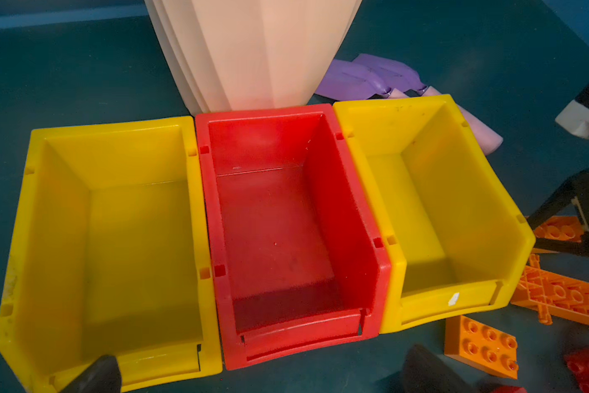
If the robot picked up the small orange six-stud plastic brick at (481, 346), it would carry it to the yellow bin at (108, 285) by moving it to the left in the frame.
the on-screen vertical direction for getting the flower pot at (252, 7) to the small orange six-stud plastic brick at (481, 346) is down
Judged by distance to the camera, the red bin at (300, 257) versus the flower pot at (252, 7) is farther.
